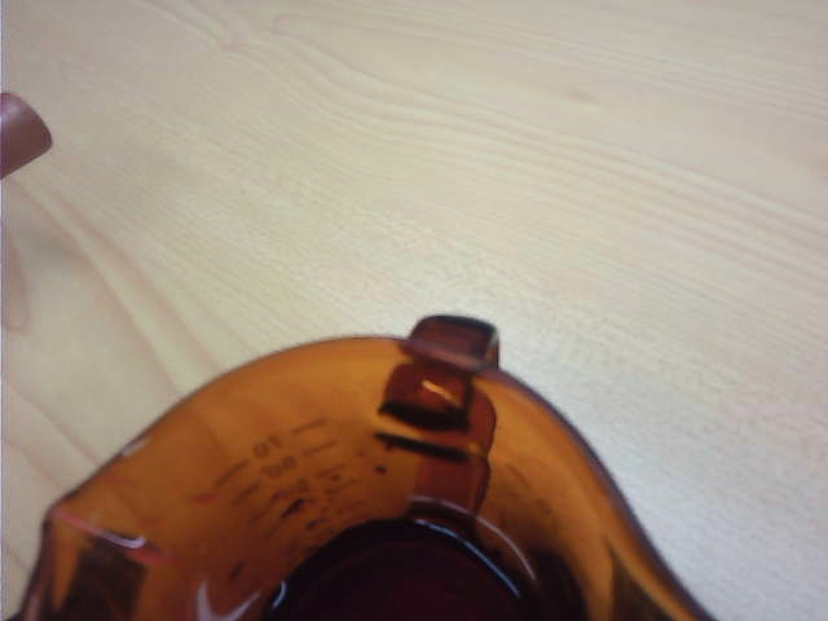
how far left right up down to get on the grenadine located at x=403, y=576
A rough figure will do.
Right 6 millimeters; down 12 millimeters.
